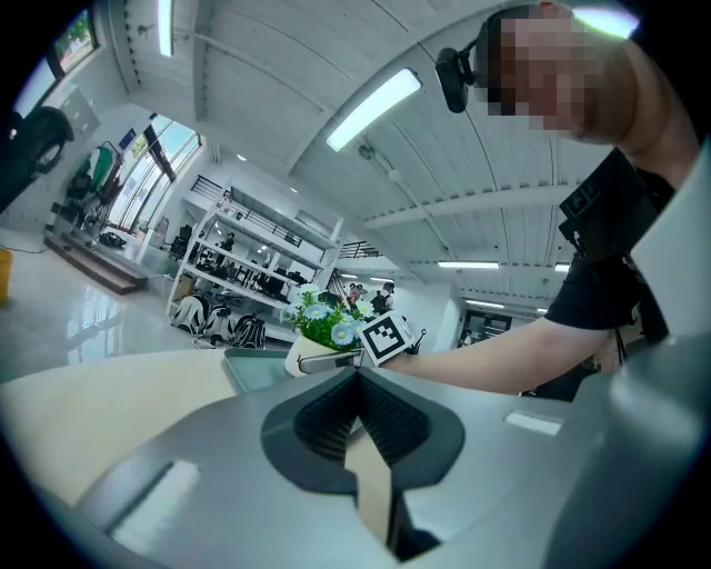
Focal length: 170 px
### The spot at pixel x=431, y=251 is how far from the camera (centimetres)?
372.7 centimetres

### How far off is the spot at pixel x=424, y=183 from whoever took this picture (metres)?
2.046 metres

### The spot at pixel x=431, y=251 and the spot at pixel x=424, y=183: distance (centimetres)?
198.4 centimetres

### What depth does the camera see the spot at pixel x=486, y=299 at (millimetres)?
4380 millimetres

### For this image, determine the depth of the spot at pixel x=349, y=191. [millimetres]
2822 millimetres

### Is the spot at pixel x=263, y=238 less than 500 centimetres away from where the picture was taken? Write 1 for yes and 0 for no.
1

